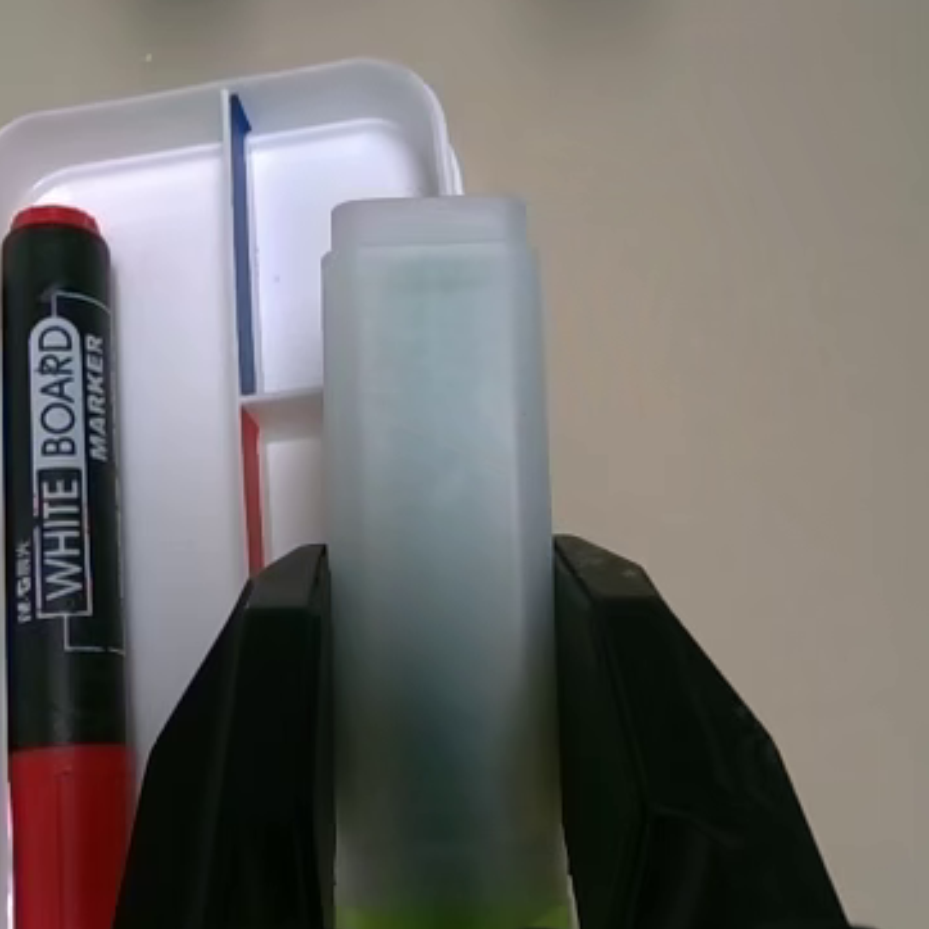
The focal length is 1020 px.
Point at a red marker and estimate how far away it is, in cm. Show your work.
Pixel: (60, 691)
Opposite edges: (7, 598), (122, 596)
Span in pixels = sqrt((122 - 7)^2 + (598 - 596)^2) = 115 px
Actual span ≈ 1.7 cm
Distance = focal length * actual span / span in pixels = 1020 * 1.7 / 115 = 15.1 cm
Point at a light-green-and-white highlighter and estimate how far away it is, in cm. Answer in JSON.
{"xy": [429, 614], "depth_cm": 10.4}
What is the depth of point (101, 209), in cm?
18.3
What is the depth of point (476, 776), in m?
0.101
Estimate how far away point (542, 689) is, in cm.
10.4
